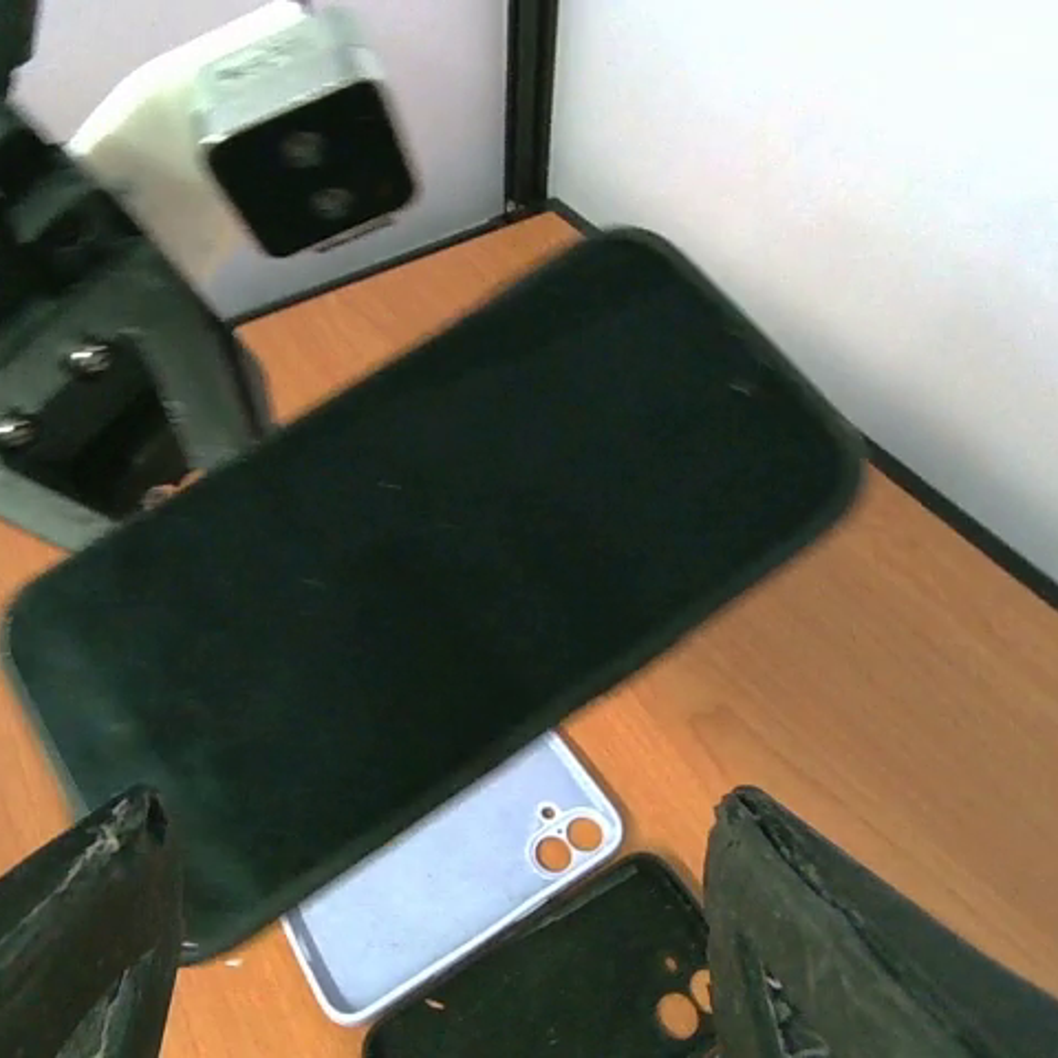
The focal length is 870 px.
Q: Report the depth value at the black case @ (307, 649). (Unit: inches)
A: Approximately 5.9 in.
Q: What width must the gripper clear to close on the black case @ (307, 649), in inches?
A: Around 2.9 in, I'd say.
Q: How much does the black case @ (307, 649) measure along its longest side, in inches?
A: Probably 5.8 in.
